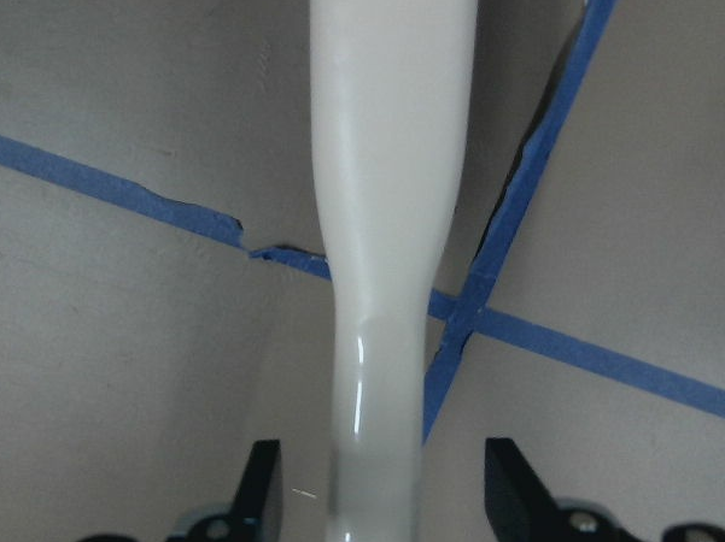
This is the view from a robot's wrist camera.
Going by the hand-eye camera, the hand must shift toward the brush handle up.
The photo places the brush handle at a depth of 13 cm.
